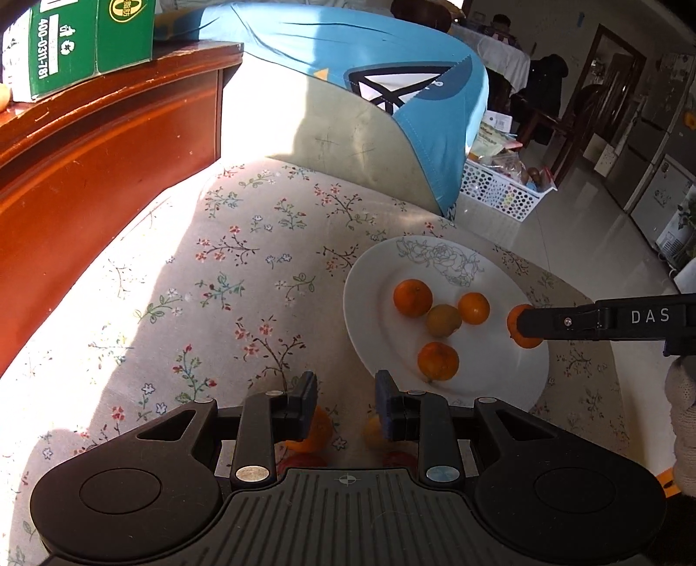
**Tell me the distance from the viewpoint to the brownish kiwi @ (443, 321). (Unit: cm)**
I'd say 24.9 centimeters.

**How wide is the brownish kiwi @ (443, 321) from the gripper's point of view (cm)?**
Just about 2.9 centimeters.

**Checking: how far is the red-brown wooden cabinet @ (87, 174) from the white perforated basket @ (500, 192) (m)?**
Roughly 1.263 meters.

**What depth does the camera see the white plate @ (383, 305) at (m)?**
I'd estimate 0.270 meters.

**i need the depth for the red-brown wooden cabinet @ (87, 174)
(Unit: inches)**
I'd say 7.8 inches.

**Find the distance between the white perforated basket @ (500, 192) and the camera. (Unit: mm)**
It's roughly 1111 millimeters from the lens.

